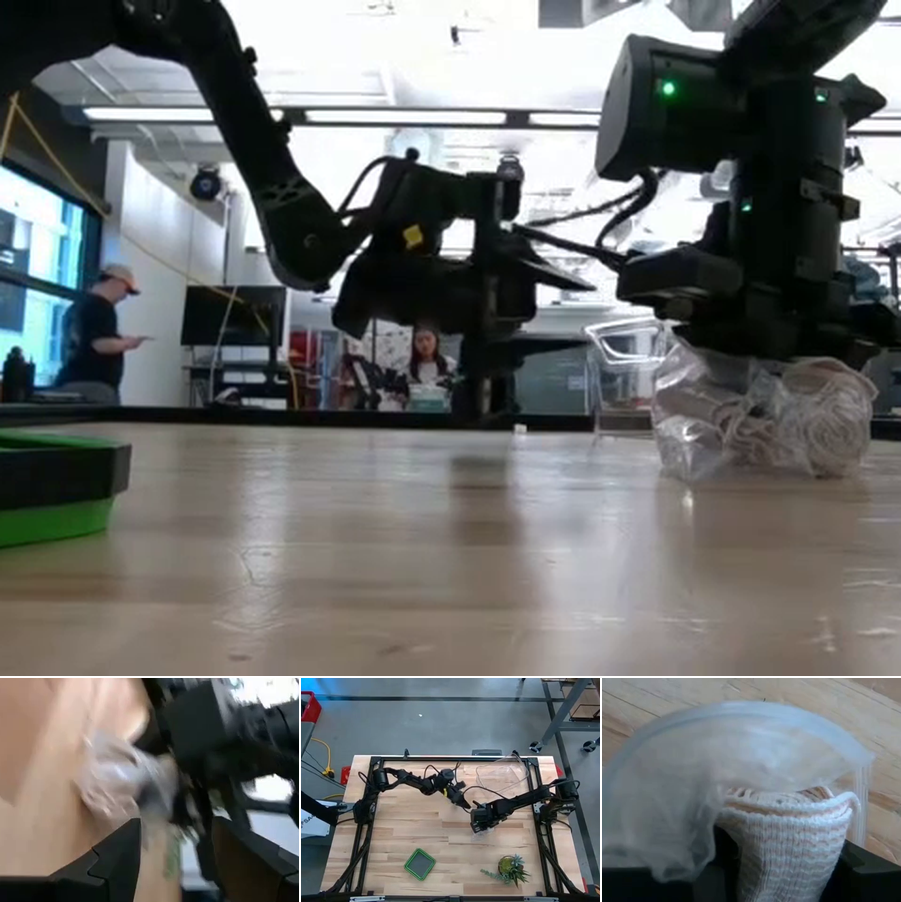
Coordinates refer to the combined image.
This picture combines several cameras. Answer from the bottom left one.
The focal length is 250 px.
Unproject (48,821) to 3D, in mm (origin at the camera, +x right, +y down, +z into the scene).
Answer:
(-64, 20, 160)

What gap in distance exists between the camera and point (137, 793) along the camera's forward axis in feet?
0.650

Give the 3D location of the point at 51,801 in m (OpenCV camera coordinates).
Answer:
(-0.065, 0.007, 0.164)

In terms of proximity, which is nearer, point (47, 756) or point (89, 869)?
point (89, 869)

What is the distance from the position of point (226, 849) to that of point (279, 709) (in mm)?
124

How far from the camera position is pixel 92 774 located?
204mm

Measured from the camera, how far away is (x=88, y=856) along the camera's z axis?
6.9 centimetres

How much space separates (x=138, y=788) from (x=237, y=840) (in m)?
0.123

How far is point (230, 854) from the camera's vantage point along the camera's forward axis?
0.290 feet

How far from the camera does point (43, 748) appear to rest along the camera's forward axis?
16.4 cm

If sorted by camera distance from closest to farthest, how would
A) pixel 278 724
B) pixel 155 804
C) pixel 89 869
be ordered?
pixel 89 869
pixel 278 724
pixel 155 804

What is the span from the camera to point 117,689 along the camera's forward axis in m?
0.297

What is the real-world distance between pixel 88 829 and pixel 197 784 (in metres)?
0.095

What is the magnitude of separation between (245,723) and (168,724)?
0.180ft

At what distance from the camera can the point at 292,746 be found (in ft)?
0.536

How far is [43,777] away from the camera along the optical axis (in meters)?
0.161
